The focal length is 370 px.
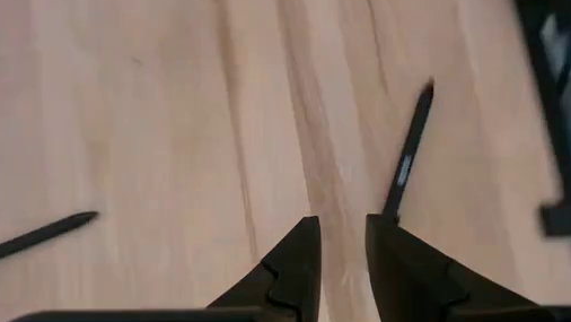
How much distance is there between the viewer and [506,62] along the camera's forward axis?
27.6 centimetres

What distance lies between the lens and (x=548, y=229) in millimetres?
256

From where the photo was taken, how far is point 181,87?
0.282 meters

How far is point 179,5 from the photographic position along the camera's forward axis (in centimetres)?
29.2

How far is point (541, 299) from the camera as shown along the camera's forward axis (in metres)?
0.250

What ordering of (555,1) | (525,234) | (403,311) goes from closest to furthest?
(403,311)
(525,234)
(555,1)

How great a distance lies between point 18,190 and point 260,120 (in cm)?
18.4

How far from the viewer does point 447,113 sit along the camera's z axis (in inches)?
10.69

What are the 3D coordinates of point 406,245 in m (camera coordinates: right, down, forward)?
(0.027, 0.019, 0.081)

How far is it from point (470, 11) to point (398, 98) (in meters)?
0.094

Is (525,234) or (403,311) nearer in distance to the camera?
(403,311)

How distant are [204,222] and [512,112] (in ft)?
0.808

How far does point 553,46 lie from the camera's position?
27.4 cm

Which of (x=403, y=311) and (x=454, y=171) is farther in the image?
(x=454, y=171)

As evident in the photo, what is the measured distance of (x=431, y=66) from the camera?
0.910ft

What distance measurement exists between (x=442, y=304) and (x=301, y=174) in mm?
213

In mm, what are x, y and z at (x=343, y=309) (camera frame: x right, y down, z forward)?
(41, 104, 255)

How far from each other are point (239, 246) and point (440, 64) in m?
0.205

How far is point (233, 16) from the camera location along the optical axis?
28.9cm

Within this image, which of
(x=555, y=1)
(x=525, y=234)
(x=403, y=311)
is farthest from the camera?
(x=555, y=1)

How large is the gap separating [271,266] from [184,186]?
21.0 cm

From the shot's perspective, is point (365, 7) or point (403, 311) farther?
point (365, 7)

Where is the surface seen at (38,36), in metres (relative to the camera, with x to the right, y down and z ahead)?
(-0.191, -0.097, 0.292)
